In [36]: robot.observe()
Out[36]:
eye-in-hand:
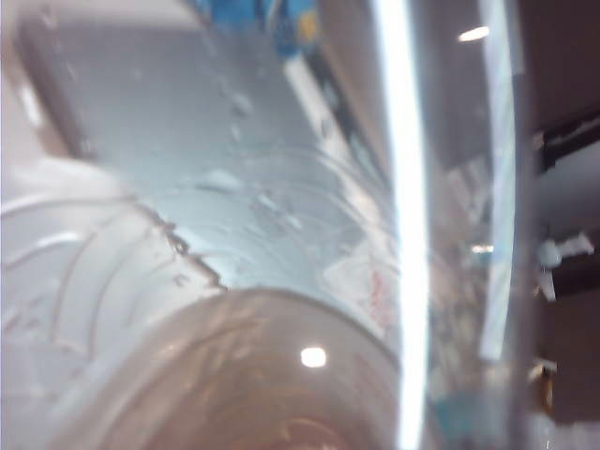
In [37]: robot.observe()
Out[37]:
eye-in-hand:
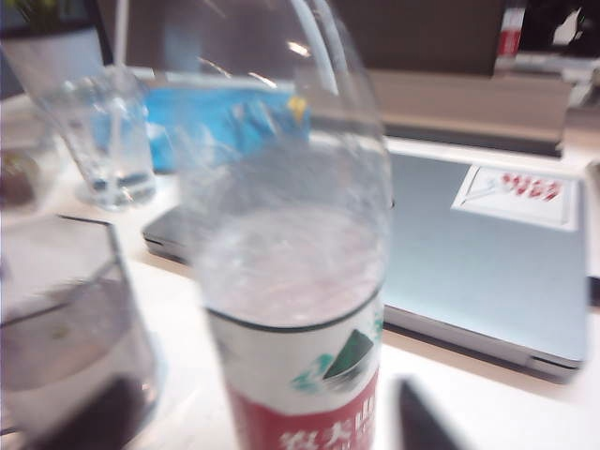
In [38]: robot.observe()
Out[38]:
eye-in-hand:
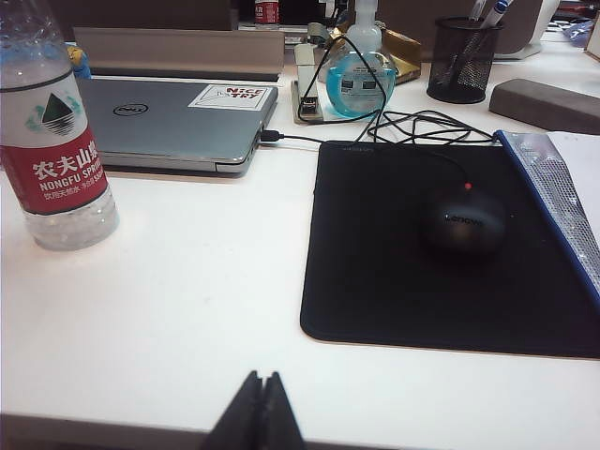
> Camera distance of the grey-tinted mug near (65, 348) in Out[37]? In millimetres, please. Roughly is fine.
172 mm
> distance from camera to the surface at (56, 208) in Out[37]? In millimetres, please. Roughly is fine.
433 mm
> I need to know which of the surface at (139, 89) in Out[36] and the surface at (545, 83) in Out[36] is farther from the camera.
the surface at (545, 83) in Out[36]
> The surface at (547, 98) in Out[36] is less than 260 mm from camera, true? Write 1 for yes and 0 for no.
0
